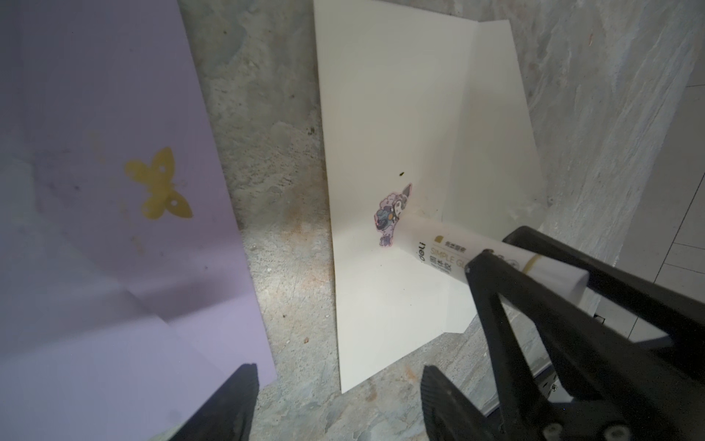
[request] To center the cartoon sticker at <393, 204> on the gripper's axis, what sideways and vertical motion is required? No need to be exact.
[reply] 35 mm to the right; 34 mm up
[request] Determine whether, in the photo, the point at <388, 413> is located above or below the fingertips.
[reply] Below
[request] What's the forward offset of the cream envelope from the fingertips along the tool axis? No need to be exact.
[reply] 102 mm
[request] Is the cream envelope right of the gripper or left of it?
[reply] Right
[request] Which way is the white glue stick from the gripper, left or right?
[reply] Right
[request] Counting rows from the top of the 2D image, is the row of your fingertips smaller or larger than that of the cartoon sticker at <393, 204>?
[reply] Larger
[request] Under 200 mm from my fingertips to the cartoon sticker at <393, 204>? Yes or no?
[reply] Yes
